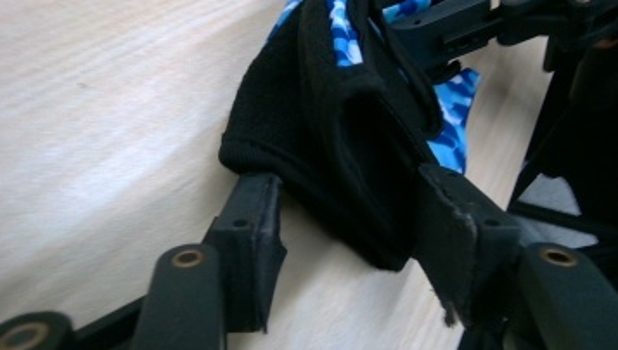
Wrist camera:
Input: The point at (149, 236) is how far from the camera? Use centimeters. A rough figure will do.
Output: 9 cm.
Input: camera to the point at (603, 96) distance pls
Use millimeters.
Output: 191 mm.
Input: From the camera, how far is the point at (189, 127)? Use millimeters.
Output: 109 mm.
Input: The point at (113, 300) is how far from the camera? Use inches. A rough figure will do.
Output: 3 in.
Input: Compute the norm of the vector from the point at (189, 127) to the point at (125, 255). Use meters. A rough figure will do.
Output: 0.04 m.
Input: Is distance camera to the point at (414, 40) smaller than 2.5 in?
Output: No.
